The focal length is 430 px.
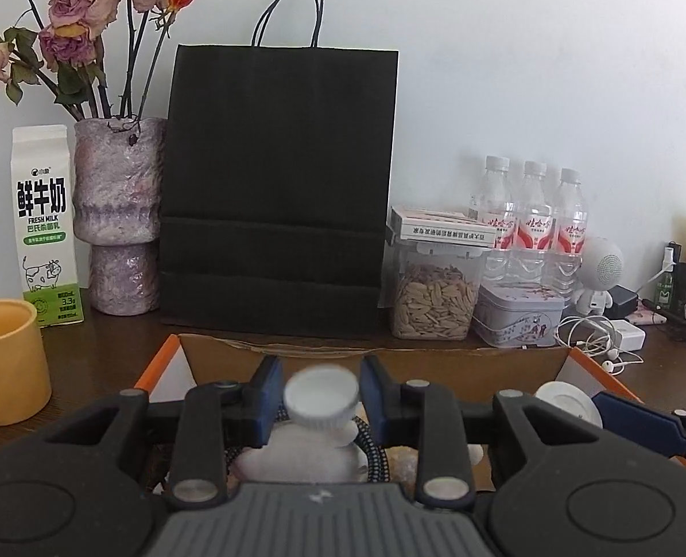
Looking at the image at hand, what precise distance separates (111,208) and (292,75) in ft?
0.822

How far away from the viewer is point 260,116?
0.433 m

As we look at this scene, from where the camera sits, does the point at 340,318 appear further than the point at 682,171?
No

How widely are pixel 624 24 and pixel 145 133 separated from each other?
2.490 feet

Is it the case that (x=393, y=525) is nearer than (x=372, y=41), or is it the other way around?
(x=393, y=525)

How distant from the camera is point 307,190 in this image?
453mm

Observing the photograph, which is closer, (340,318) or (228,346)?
(228,346)

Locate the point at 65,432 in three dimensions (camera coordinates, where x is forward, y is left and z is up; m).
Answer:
(0.073, 0.058, -0.034)

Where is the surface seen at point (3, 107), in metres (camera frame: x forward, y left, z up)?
(0.481, 0.539, 0.267)

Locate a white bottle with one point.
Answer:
[322,398]

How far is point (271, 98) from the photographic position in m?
0.429

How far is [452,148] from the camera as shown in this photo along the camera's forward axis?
1.836 ft

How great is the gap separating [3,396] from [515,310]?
1.724 feet

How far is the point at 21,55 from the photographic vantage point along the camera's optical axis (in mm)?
359

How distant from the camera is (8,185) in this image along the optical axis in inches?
20.37

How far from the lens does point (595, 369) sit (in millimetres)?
294

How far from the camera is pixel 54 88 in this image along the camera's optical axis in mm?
380

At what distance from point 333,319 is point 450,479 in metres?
0.427
